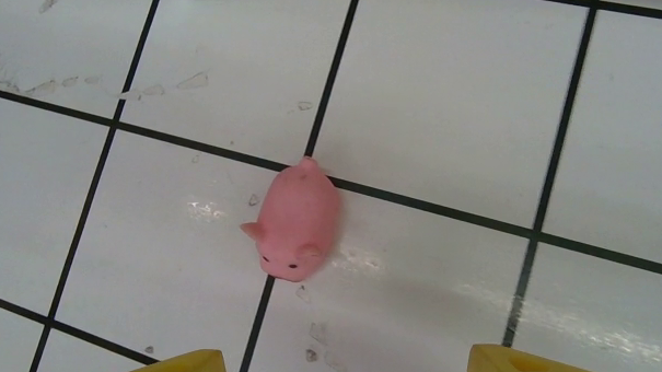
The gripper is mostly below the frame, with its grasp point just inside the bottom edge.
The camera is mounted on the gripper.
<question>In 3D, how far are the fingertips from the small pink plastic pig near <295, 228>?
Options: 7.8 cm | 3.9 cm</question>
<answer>7.8 cm</answer>
